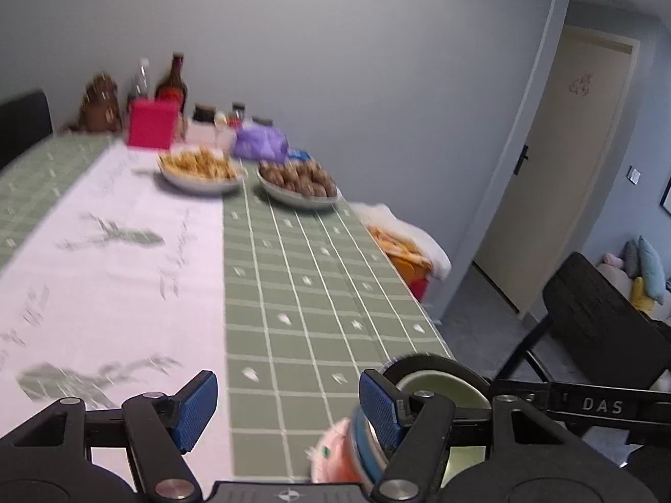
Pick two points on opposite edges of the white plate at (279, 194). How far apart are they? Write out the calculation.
Actual span ≈ 15.7 cm
Edges: (261, 183), (335, 204)
Span in pixels = √((335 - 261)² + (204 - 183)²) = 77 px
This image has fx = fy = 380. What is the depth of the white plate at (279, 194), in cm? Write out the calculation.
Distance = focal length × actual span / span in pixels = 380 × 15.7 / 77 = 77.5 cm
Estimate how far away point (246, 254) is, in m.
0.569
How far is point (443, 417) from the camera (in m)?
0.086
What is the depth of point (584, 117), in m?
1.751
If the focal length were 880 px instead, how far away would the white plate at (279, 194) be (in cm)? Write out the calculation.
Distance = focal length × actual span / span in pixels = 880 × 15.7 / 77 = 179.4 cm
